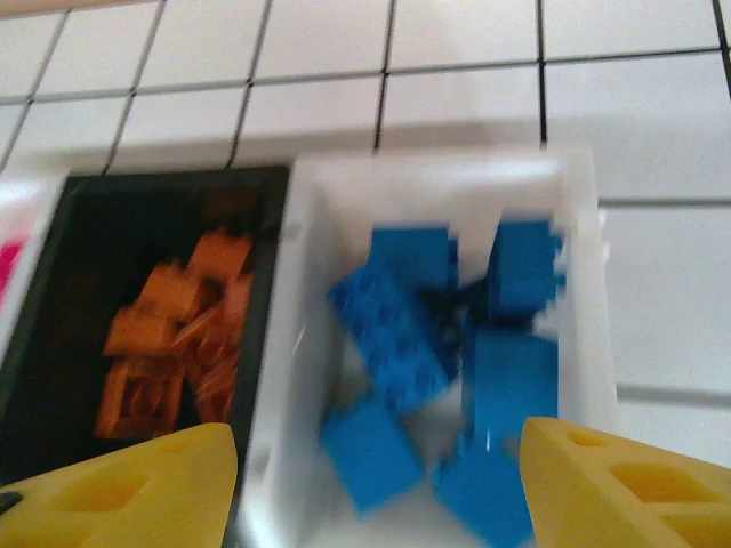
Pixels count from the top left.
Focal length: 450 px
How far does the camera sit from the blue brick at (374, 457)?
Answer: Its depth is about 19.0 cm.
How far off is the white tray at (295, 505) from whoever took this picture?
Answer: Roughly 16.9 cm.
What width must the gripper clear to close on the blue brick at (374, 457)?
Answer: Something like 3.2 cm.
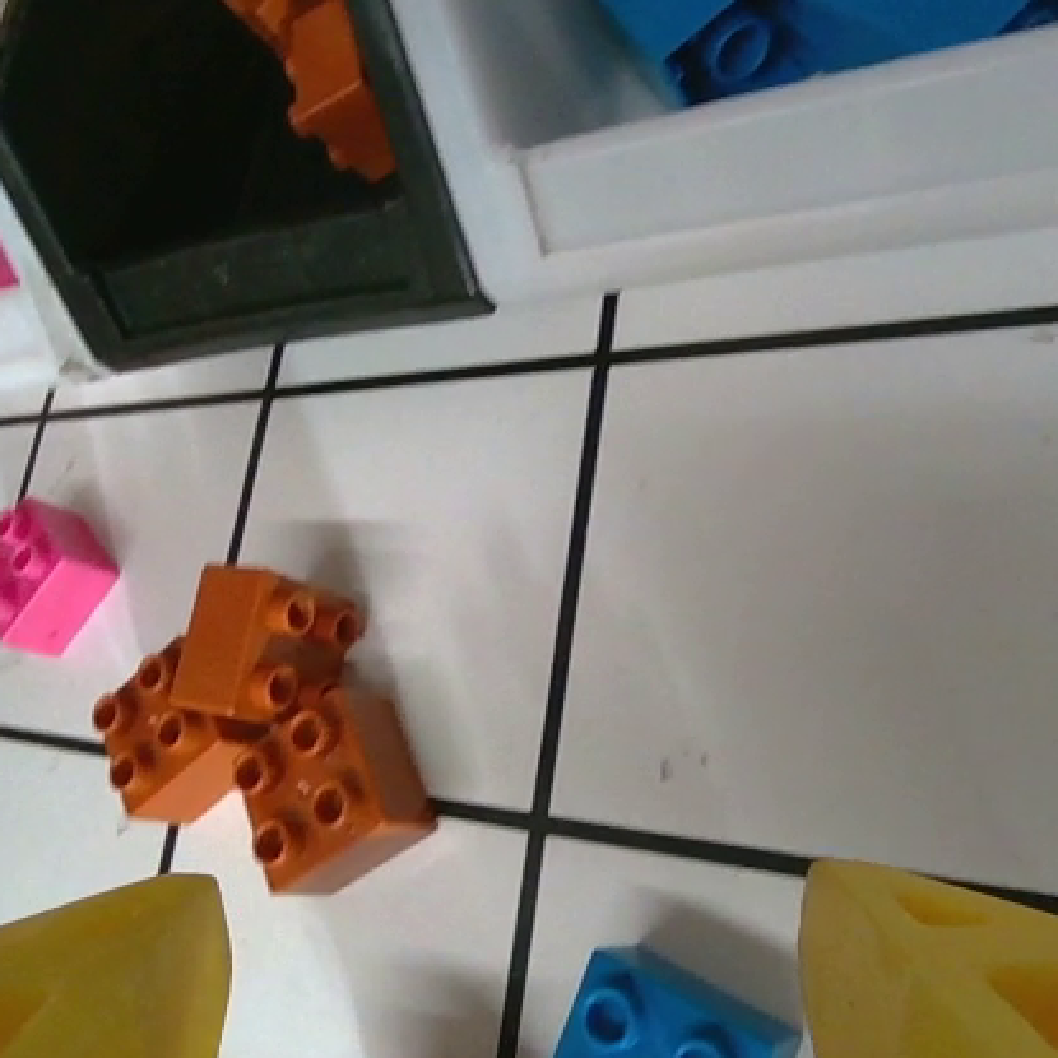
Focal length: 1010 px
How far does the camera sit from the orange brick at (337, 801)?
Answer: Its depth is about 20.0 cm.
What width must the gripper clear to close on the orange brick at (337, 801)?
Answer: Something like 3.6 cm.
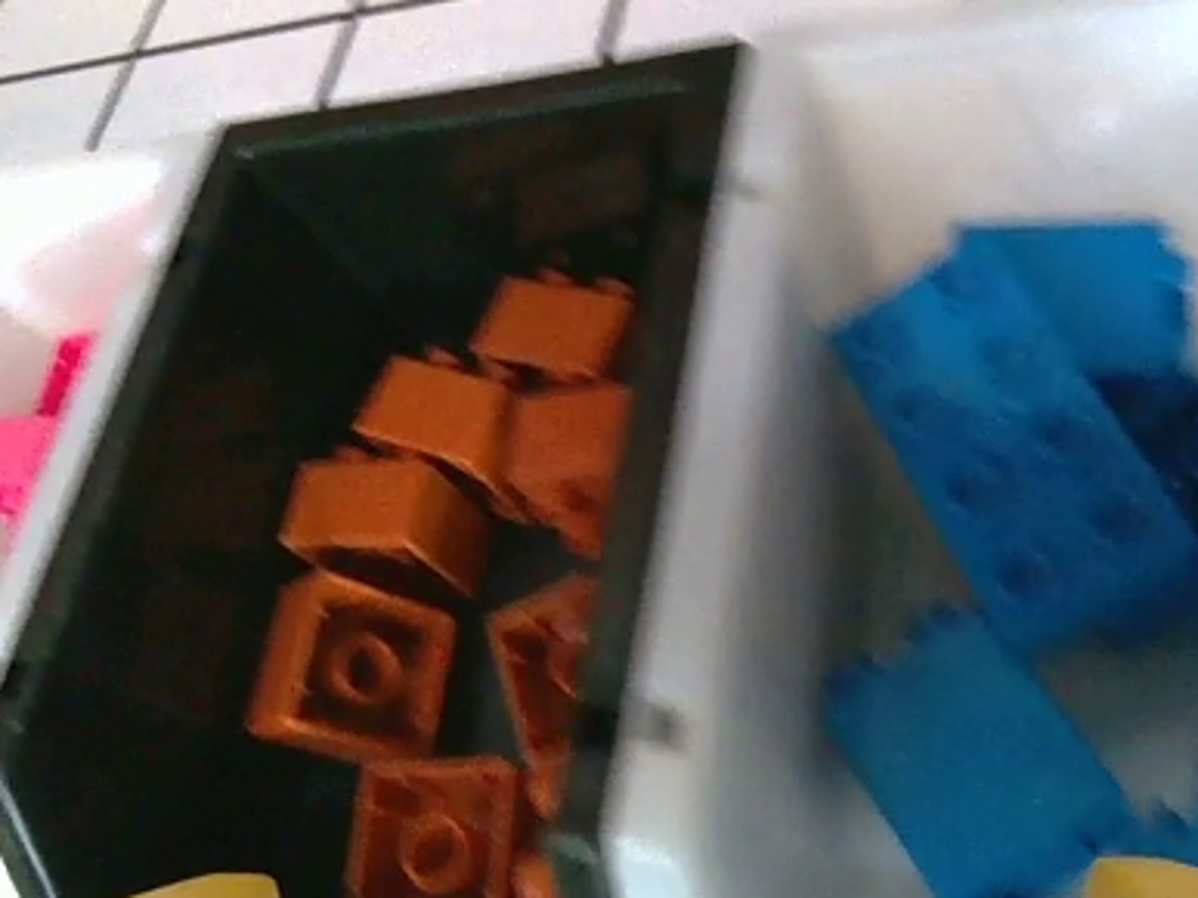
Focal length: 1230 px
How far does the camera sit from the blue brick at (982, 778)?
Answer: Its depth is about 18.5 cm.
